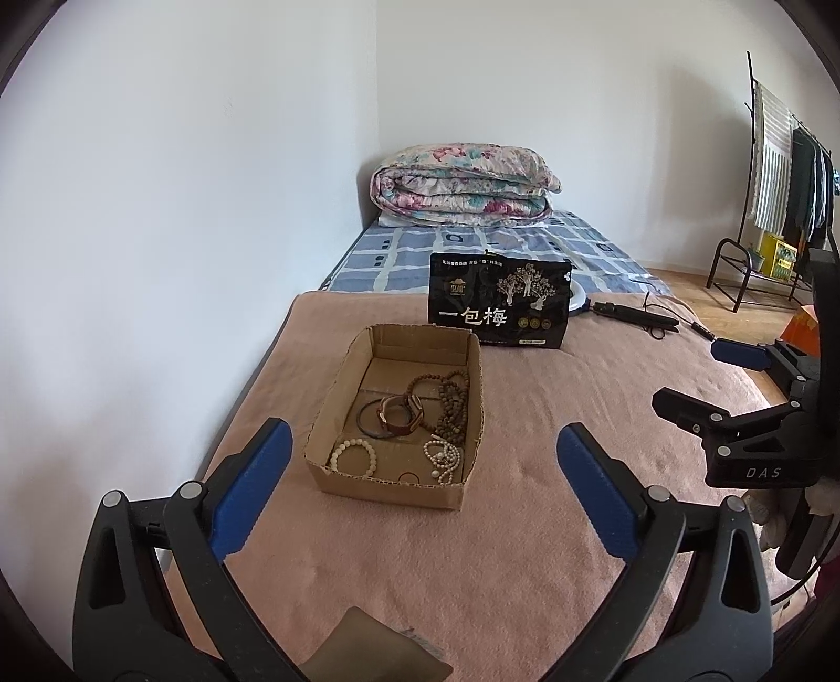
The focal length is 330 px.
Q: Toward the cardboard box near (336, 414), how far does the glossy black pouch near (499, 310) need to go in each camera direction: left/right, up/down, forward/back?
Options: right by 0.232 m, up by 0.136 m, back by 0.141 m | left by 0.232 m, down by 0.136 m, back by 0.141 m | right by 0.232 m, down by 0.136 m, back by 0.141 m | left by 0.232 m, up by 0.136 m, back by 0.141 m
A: left by 0.232 m, down by 0.136 m, back by 0.141 m
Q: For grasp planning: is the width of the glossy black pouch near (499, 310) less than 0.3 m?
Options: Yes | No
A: Yes
